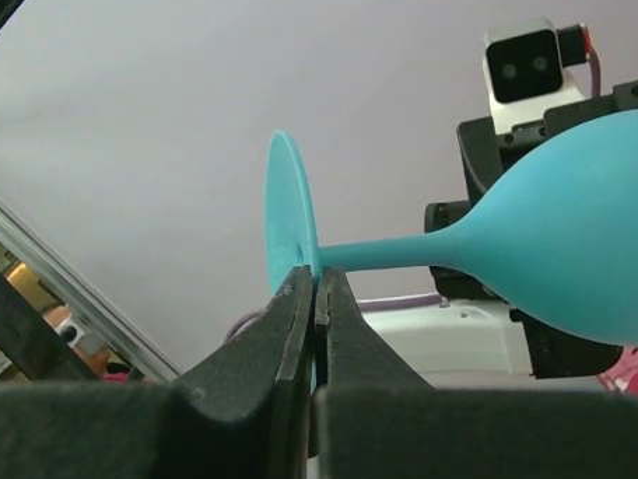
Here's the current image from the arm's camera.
Measure the straight-line distance from pixel column 567, row 46 to pixel column 363, row 17.
[A] 851 mm
[B] 457 mm
Answer: B
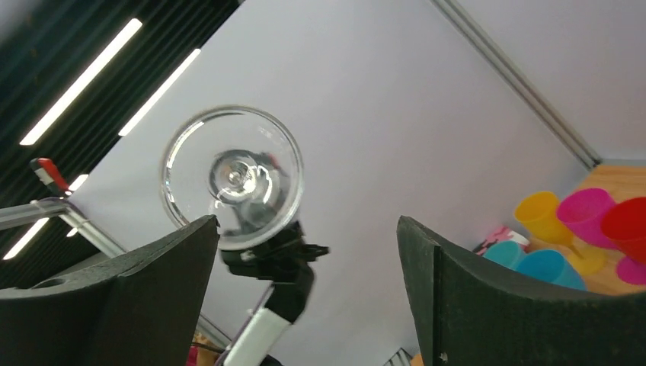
Measure the straight-line distance from pixel column 107, row 237 to pixel column 568, row 43.
[A] 1132 mm
[B] 524 mm
Answer: A
